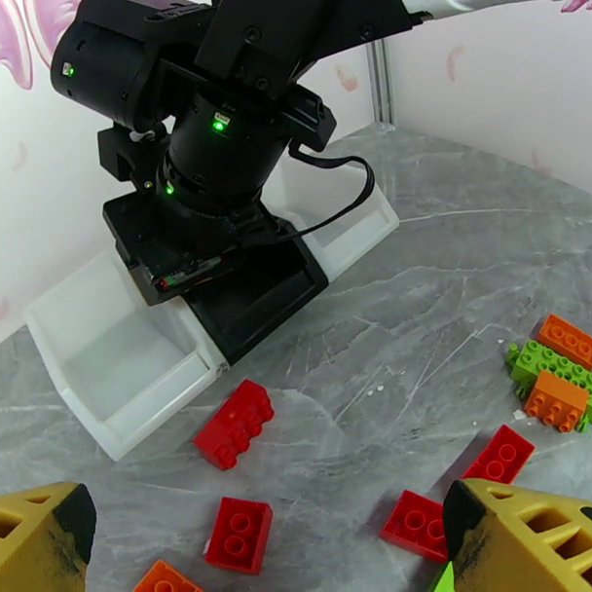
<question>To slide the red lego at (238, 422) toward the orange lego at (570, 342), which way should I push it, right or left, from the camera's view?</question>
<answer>right</answer>
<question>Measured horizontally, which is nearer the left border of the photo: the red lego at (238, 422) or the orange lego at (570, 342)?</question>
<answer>the red lego</answer>
